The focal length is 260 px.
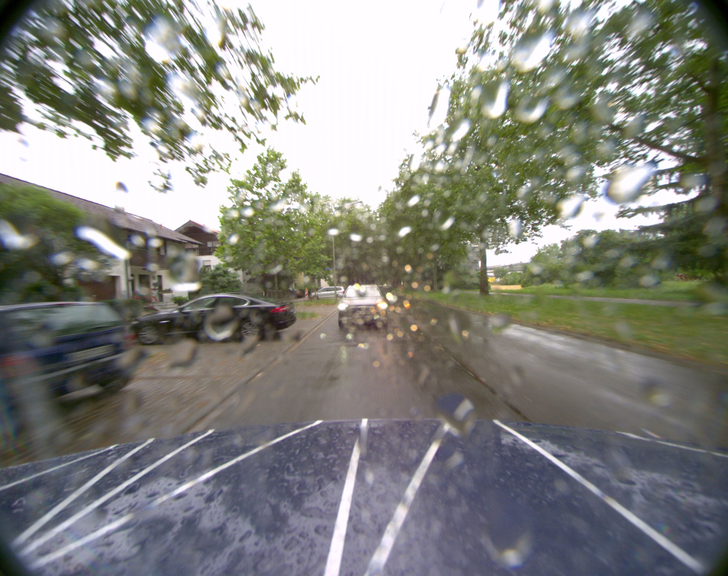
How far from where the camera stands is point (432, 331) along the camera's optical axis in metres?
9.00

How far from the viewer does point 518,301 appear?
52.3 feet

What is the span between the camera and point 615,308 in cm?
1047

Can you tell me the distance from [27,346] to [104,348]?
66 cm

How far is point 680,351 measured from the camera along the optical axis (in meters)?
5.11

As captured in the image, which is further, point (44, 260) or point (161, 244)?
point (161, 244)

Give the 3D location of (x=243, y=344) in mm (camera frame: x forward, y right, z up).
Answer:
(7428, -3540, -1544)

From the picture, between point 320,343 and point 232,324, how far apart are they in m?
2.57

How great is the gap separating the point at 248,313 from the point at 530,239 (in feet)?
53.9

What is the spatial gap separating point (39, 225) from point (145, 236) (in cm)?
917

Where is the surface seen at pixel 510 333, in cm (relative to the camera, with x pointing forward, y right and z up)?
(1020, 580, -169)

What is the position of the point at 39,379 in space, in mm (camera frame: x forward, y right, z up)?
(2821, -3597, -978)

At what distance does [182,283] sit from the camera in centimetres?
2243

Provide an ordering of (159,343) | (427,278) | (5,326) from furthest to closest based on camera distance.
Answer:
(427,278) > (159,343) > (5,326)

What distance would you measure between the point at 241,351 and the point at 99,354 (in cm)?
360

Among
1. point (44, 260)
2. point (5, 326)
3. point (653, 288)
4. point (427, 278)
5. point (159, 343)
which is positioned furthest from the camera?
point (427, 278)

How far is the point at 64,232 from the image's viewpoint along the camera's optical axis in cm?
969

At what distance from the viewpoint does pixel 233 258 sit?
39.2 ft

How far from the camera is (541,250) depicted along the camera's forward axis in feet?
261

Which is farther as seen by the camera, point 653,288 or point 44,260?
point 653,288

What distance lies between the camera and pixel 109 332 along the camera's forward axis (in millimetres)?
3718

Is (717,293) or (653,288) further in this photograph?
(653,288)

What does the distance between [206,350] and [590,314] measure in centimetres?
1358
